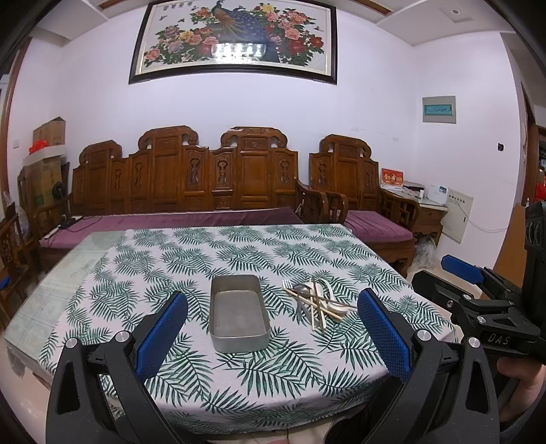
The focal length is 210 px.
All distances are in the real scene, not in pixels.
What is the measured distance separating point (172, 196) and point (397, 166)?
7.022ft

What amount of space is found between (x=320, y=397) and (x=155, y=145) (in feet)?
5.913

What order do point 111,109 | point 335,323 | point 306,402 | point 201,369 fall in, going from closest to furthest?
point 306,402 < point 201,369 < point 335,323 < point 111,109

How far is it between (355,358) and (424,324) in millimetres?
250

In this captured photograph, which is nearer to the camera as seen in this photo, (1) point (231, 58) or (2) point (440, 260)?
(1) point (231, 58)

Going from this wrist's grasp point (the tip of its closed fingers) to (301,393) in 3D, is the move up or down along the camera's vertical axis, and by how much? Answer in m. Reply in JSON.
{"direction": "down", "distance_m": 0.252}

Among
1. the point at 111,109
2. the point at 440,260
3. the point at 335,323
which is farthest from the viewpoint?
the point at 440,260

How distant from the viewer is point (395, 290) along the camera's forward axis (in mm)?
570

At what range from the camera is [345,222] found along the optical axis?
1.365m

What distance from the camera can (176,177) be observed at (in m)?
1.474

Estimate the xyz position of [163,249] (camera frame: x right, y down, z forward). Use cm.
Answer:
(-42.5, 6.5, 74.0)

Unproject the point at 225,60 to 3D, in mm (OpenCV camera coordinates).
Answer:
(-387, -1397, 1248)

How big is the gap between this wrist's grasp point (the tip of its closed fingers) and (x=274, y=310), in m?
0.403

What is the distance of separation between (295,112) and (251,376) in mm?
1753

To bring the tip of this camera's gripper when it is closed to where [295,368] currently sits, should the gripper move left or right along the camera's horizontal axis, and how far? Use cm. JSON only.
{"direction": "right", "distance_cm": 4.5}

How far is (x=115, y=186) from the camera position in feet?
4.500

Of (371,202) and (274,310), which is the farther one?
(371,202)

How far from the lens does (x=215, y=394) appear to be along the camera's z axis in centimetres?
27.7

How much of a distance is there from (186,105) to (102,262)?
135.4 cm

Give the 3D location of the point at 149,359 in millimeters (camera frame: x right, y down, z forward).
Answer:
(-54, 56, 68)

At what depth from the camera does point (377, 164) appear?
1752 millimetres

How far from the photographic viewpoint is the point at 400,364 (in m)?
0.064

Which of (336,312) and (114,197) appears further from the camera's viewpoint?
(114,197)

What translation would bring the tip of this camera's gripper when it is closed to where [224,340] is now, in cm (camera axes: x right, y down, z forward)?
(-9.1, 16.7, 21.9)

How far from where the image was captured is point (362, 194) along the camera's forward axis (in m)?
1.749

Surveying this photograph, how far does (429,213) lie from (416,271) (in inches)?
21.07

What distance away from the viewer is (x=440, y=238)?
1565 millimetres
